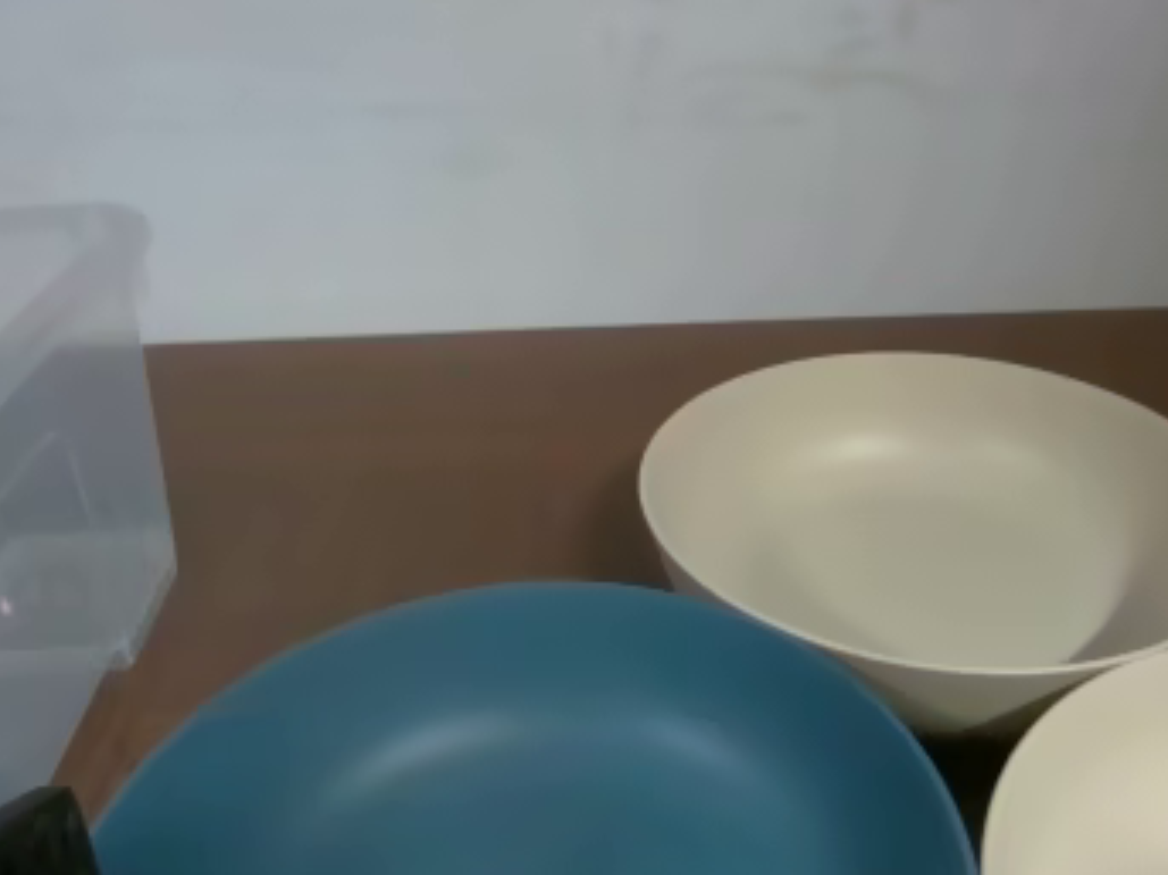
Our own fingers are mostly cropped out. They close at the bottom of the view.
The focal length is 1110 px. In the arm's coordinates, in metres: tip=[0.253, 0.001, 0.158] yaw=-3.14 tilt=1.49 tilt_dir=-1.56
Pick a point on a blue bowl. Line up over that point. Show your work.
Blue bowl: pixel (546, 825)
Spot straight below the gripper: below the image
Gap right in the image ≈ -0.029 m
Gap up in the image ≈ 0.154 m
Image right, in the arm's axes = (cos(yaw), sin(yaw)) = (cos(-3.14), sin(-3.14)) = (-1.000, -0.002)
Image up, in the arm's axes = (-sin(yaw), cos(yaw)) = (0.002, -1.000)
Move = gap right · image right + gap up · image up = -0.029 · (-1.000, -0.002) + 0.154 · (0.002, -1.000) = (0.029, -0.154) m
New position = tip + move = (0.253, 0.001) + (0.029, -0.154) = (0.282, -0.153) m
Length of the move = √(0.029² + (-0.154)²) = 0.157 m
Lined up to begin with (within 0.02 m)? 0.157 ≥ 0.02, so no
